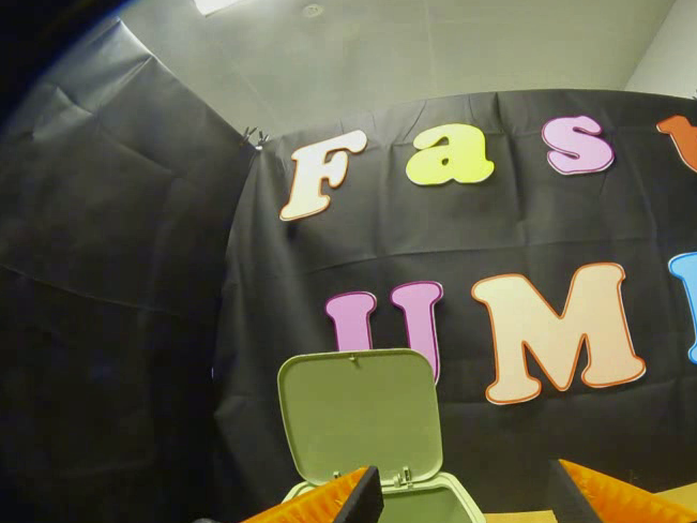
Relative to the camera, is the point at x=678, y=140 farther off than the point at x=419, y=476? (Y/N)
Y
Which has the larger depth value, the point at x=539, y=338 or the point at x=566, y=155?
point at x=566, y=155
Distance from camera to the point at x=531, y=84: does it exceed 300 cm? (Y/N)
N
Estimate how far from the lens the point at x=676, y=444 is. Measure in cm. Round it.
35
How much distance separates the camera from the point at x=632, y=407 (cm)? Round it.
44
